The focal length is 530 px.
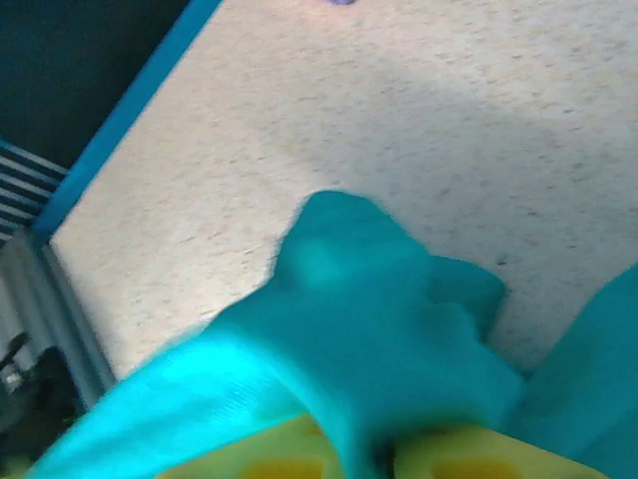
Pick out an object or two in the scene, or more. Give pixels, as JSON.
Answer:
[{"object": "t-shirt", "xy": [377, 331]}]

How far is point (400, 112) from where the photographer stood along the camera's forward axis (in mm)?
398

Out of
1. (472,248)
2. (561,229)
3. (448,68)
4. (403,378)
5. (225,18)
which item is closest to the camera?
(403,378)

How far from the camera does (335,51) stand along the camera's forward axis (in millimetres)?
463

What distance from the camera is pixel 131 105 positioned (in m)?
0.650

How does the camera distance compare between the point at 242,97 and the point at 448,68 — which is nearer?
the point at 448,68

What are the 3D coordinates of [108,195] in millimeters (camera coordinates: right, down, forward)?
(-229, -49, 603)

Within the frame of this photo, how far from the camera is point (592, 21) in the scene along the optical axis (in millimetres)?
328

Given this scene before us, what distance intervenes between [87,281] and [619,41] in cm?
52.2

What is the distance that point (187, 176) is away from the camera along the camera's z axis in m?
0.528

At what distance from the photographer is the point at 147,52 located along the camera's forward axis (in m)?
0.673

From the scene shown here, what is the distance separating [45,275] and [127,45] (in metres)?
0.286

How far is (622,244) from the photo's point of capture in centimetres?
27.6

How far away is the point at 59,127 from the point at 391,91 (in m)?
0.448

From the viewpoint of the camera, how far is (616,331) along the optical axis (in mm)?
251

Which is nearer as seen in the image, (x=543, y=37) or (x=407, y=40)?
(x=543, y=37)

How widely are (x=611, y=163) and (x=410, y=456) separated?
0.927 feet

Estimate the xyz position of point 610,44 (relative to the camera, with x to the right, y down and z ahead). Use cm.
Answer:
(18.3, -12.3, 31.6)
